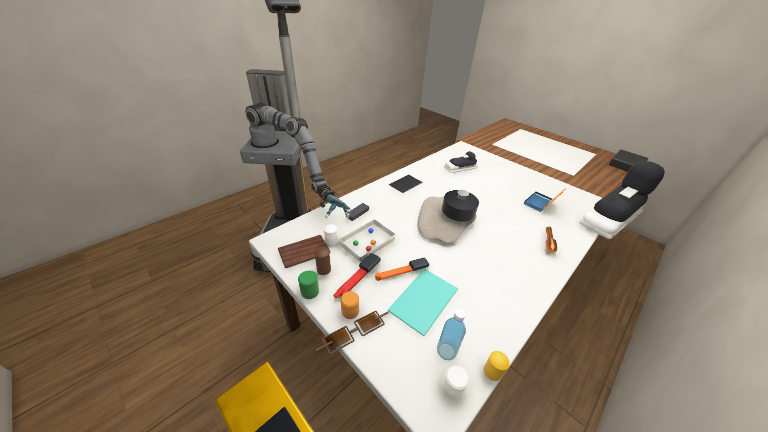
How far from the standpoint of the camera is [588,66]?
7.974 feet

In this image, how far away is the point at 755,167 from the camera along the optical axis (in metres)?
1.72

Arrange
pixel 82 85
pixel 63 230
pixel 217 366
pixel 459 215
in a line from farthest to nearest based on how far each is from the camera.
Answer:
pixel 63 230
pixel 82 85
pixel 217 366
pixel 459 215

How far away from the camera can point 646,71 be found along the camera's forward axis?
7.211 feet

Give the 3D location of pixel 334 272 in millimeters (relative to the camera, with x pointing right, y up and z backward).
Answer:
(-204, -233, -1209)

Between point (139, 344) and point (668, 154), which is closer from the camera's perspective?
point (139, 344)

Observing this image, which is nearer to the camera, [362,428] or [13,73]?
[362,428]

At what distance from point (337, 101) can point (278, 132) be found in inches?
63.88

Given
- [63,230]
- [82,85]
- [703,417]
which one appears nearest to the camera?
[703,417]

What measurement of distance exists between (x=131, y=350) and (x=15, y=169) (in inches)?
52.72

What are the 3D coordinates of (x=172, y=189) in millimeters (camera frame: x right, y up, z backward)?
(-1775, 222, -2462)

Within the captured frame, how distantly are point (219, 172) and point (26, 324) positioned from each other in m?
1.53

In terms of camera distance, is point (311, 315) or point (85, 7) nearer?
point (311, 315)

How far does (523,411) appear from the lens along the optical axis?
1.50 meters

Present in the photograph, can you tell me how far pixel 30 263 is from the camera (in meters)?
2.05

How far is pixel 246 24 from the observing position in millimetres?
2270

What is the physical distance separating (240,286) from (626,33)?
3359 millimetres

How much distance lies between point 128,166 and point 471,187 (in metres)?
2.46

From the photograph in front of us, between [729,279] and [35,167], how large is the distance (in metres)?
3.69

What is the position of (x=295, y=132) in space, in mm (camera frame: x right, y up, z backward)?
(-429, 405, -1424)

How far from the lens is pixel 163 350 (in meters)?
1.66

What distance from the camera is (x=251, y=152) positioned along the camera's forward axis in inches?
61.67

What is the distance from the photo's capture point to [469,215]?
139.5cm
